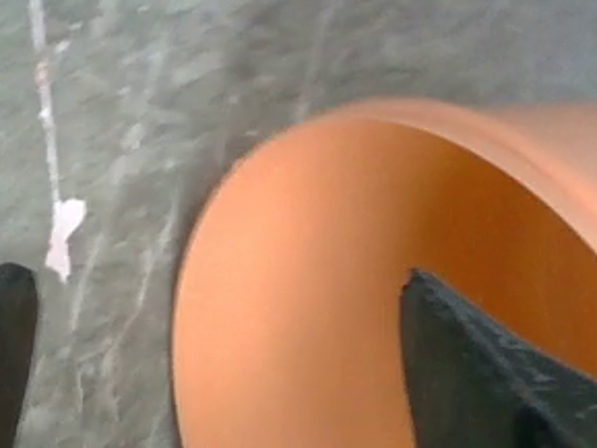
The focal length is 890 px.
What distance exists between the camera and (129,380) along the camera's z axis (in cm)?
38.0

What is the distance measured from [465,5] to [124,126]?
19.9 centimetres

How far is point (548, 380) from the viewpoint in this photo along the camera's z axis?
0.325ft

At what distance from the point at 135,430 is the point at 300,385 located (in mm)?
76

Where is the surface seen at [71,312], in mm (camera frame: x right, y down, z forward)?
(-91, 35, 353)

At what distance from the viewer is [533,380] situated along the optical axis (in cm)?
9.8

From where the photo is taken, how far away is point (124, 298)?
368 mm

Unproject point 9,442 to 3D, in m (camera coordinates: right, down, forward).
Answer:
(-0.043, 0.032, 0.132)

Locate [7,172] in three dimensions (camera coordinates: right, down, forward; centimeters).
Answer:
(-10.6, -1.9, 32.0)

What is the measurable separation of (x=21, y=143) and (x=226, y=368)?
12.6cm

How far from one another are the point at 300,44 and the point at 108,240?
4.76 inches

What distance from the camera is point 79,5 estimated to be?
321 millimetres

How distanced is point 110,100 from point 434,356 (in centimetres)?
24.3

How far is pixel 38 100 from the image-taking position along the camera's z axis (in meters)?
0.320

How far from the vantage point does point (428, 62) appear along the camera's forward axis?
445 millimetres

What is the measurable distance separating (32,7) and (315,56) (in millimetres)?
135

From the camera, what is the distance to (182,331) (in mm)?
371

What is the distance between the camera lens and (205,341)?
372mm
